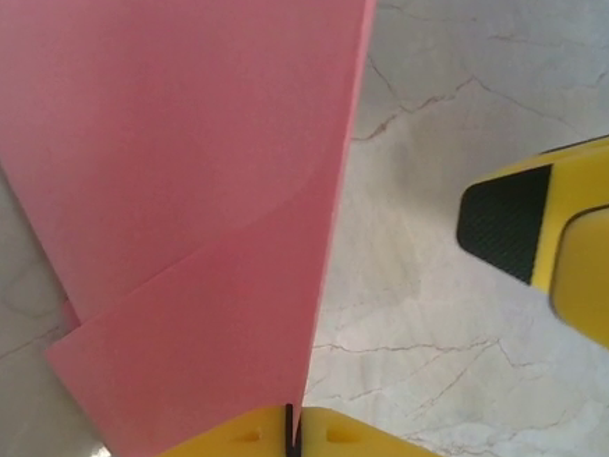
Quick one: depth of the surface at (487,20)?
17 centimetres.
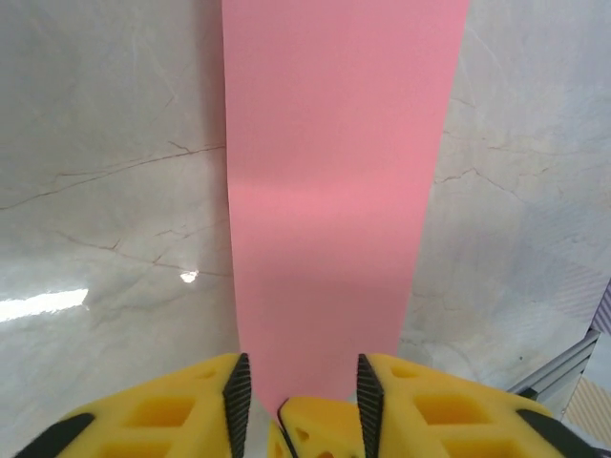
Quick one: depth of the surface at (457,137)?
20 centimetres.
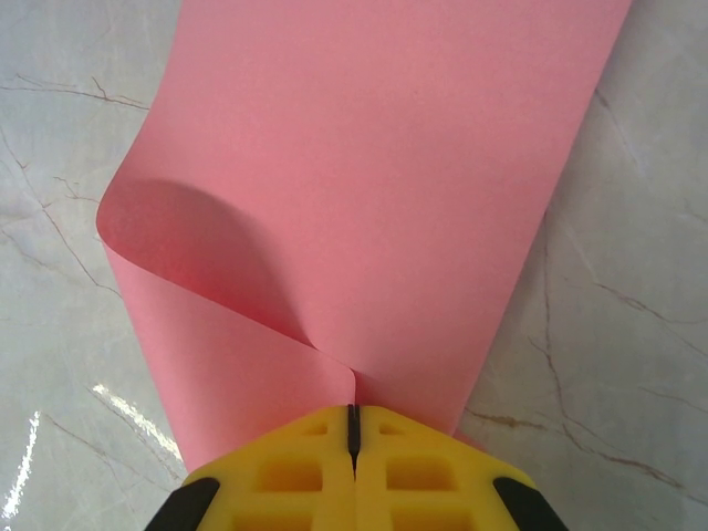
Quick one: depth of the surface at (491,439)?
8 centimetres.
